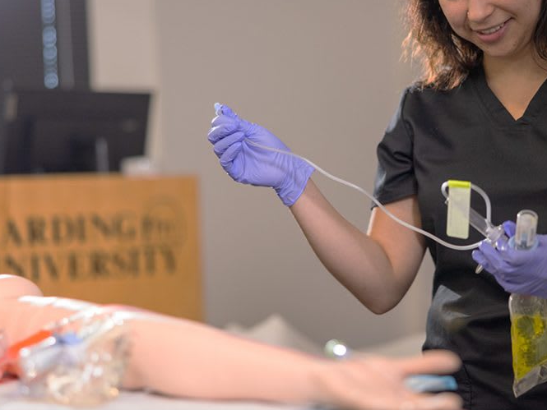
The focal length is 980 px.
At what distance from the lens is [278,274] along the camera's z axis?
465cm

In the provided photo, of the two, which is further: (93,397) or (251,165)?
(251,165)

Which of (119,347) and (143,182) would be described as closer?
(119,347)

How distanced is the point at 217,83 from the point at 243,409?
3587 millimetres

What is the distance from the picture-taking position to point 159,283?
3.26 metres

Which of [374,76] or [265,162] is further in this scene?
[374,76]

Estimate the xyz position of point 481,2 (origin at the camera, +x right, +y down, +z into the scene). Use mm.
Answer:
(314, -307, 1462)

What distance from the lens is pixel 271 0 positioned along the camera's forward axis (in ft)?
15.2

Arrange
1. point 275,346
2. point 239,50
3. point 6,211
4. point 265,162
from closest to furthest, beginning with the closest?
1. point 275,346
2. point 265,162
3. point 6,211
4. point 239,50

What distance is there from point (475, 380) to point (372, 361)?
21.3 inches

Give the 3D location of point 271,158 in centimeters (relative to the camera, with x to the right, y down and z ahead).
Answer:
(0, -7, 153)

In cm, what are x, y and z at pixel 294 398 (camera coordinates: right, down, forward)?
(2, 20, 103)

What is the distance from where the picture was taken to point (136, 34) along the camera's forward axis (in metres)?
4.59

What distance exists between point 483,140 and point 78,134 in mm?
2110

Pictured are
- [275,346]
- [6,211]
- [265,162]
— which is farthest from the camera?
[6,211]

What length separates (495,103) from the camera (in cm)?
157

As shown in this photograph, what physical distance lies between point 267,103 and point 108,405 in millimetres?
3539

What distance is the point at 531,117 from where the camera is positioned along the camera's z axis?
5.01ft

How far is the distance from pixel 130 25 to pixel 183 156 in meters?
0.68

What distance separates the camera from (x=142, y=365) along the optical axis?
1152 mm

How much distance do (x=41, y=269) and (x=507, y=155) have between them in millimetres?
1865

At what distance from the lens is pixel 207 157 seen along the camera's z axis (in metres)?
4.54

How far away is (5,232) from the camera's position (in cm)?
298
